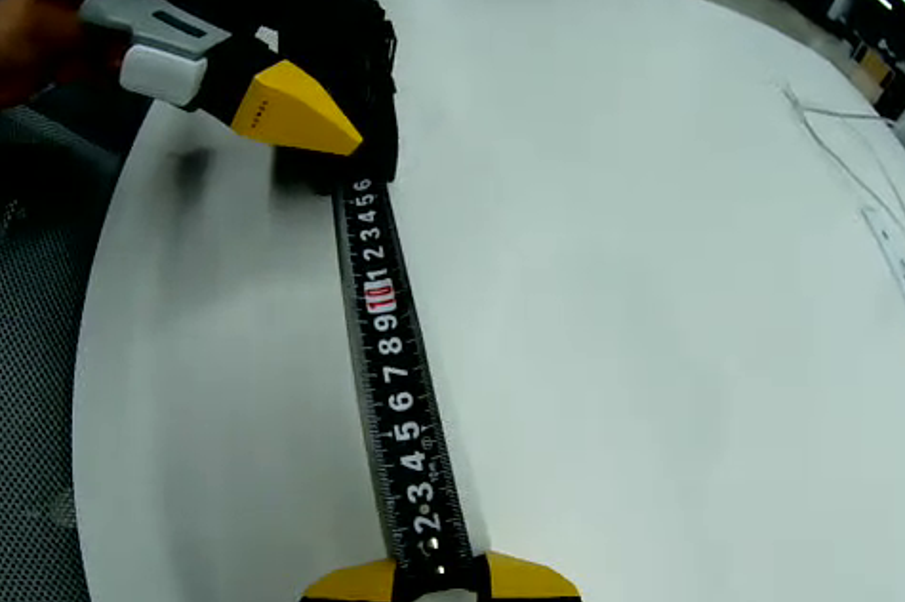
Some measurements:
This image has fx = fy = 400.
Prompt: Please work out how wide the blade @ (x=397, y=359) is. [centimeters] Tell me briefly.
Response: 2.3 centimeters or so.

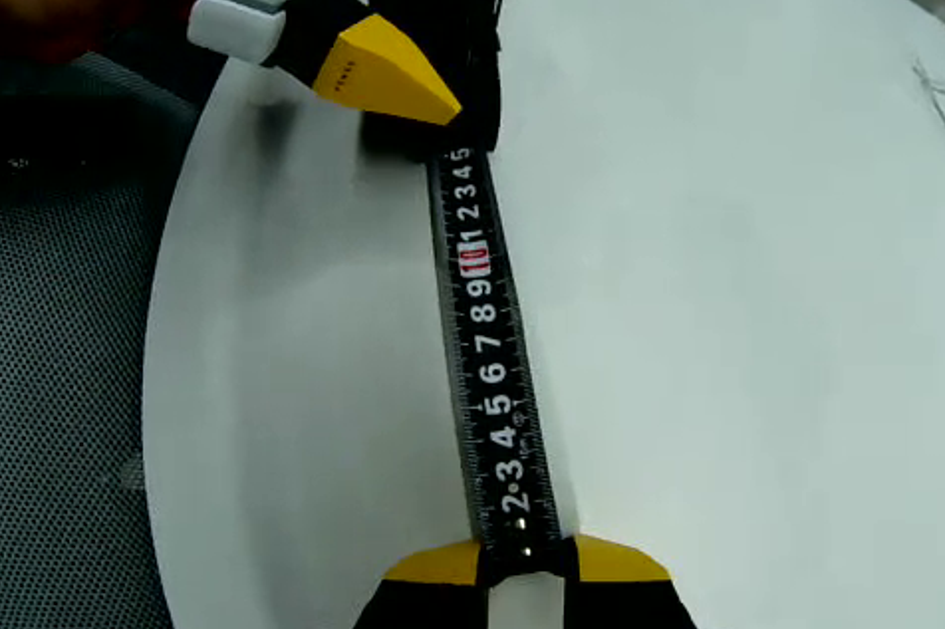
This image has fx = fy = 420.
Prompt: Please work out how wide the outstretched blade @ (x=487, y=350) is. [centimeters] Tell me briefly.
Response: 2.2 centimeters or so.

